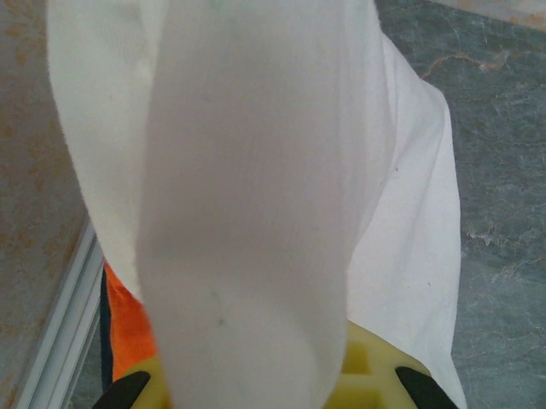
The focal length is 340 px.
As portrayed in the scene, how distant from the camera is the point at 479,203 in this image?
294 mm

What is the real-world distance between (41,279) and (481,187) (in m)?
0.384

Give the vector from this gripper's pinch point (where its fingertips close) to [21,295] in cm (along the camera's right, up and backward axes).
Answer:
(-19.4, -3.6, -16.6)

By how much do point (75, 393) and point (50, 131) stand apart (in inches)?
7.94

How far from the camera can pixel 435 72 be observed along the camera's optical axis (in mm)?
314

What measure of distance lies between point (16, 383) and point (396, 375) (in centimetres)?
32.0

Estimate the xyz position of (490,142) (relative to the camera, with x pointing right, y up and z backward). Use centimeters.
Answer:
(20.3, 5.7, -30.4)

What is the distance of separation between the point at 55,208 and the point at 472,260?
0.349 metres

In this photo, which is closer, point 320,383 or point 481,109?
point 320,383

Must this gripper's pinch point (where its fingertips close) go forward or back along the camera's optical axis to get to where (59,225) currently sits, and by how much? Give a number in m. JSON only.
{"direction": "forward", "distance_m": 0.180}

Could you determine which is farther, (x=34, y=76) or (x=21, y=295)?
(x=21, y=295)

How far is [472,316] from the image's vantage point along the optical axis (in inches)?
10.94

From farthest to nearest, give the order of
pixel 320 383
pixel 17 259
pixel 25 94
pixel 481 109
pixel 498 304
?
pixel 481 109 > pixel 498 304 > pixel 17 259 > pixel 25 94 > pixel 320 383

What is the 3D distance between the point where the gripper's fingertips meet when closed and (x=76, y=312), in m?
0.243

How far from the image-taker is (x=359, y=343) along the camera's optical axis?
7.3 centimetres

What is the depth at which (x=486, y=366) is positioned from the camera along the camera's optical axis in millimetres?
272

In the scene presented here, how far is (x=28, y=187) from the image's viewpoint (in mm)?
235

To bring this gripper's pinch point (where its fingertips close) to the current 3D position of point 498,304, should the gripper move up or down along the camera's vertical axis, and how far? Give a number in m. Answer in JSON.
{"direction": "down", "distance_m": 0.049}

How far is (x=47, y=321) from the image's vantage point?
27.0 cm

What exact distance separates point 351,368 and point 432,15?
14.47 inches

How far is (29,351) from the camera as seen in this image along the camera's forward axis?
26.5 cm

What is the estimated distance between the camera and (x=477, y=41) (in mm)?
321

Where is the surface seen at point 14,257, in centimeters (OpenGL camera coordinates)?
(-18.5, -3.8, -24.2)

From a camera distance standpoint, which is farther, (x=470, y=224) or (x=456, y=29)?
(x=456, y=29)

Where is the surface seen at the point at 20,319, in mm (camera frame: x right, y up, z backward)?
(-197, -91, -264)

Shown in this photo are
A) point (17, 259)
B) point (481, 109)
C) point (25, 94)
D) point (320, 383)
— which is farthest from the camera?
point (481, 109)

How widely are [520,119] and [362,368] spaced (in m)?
0.346
